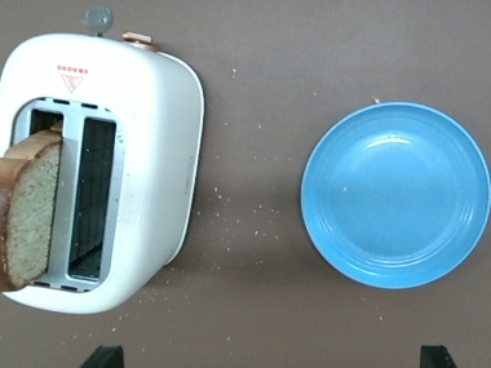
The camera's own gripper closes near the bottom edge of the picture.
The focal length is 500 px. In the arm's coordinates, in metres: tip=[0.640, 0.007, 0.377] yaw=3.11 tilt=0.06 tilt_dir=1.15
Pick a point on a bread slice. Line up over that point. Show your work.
Bread slice: at (18, 190)
Spot straight below the gripper: (303, 177)
Error right in the picture ≈ -0.182 m
Error up in the picture ≈ 0.025 m, after correcting for the viewing angle (in raw pixels, the point is below the landing spot)
Picture right, in the arm's axes = (cos(yaw), sin(yaw)) = (cos(3.11), sin(3.11)) = (-1.000, 0.032)
Picture up, in the arm's axes = (-sin(yaw), cos(yaw)) = (-0.032, -1.000)
Move = error right · picture right + error up · picture up = -0.182 · (-1.000, 0.032) + 0.025 · (-0.032, -1.000) = (0.181, -0.031) m
Target = tip + move = (0.640, 0.007) + (0.181, -0.031) = (0.821, -0.024) m
Distance to move = √(0.181² + (-0.031)²) = 0.184 m
Lined up already (within 0.02 m)? 0.184 ≥ 0.02, so no
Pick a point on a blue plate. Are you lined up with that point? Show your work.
Blue plate: at (397, 180)
Spot straight below the gripper: (303, 177)
Error right in the picture ≈ 0.100 m
Error up in the picture ≈ -0.007 m
Picture right, in the arm's axes = (cos(yaw), sin(yaw)) = (cos(3.11), sin(3.11)) = (-1.000, 0.032)
Picture up, in the arm's axes = (-sin(yaw), cos(yaw)) = (-0.032, -1.000)
Move = error right · picture right + error up · picture up = 0.100 · (-1.000, 0.032) + (-0.007) · (-0.032, -1.000) = (-0.100, 0.010) m
Target = tip + move = (0.640, 0.007) + (-0.100, 0.010) = (0.540, 0.017) m
Distance to move = √((-0.100)² + 0.010²) = 0.100 m
Lined up (within 0.02 m)? 0.100 ≥ 0.02, so no
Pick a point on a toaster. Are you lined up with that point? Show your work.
Toaster: at (127, 100)
Spot straight below the gripper: (303, 177)
Error right in the picture ≈ -0.128 m
Error up in the picture ≈ 0.083 m
Picture right, in the arm's axes = (cos(yaw), sin(yaw)) = (cos(3.11), sin(3.11)) = (-1.000, 0.032)
Picture up, in the arm's axes = (-sin(yaw), cos(yaw)) = (-0.032, -1.000)
Move = error right · picture right + error up · picture up = -0.128 · (-1.000, 0.032) + 0.083 · (-0.032, -1.000) = (0.125, -0.087) m
Target = tip + move = (0.640, 0.007) + (0.125, -0.087) = (0.765, -0.080) m
Distance to move = √(0.125² + (-0.087)²) = 0.152 m
Lined up (within 0.02 m)? 0.152 ≥ 0.02, so no
